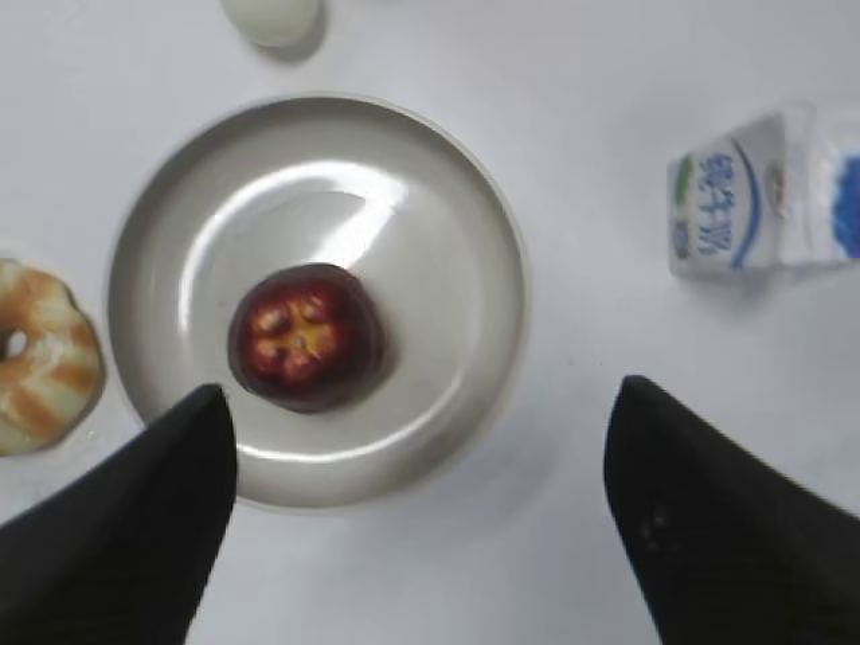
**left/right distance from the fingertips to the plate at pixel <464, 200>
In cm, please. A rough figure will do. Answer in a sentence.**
For the fingers to line up with the plate at pixel <464, 200>, the hand should shift 2 centimeters to the right.

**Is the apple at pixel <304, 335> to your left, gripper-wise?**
Yes.

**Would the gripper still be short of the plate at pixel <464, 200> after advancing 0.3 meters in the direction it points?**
No.

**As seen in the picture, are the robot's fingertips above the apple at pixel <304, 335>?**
No.

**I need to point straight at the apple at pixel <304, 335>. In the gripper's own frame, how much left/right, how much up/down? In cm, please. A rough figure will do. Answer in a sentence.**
To line the gripper up with the apple at pixel <304, 335> in its own frame, it should move 5 centimeters to the left and 6 centimeters down.

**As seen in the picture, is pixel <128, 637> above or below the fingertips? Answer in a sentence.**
In the picture, pixel <128, 637> is below the fingertips.

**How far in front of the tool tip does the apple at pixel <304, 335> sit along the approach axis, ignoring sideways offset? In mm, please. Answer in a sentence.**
The remaining forward travel before the fingers are even with the apple at pixel <304, 335> is 149 millimeters.

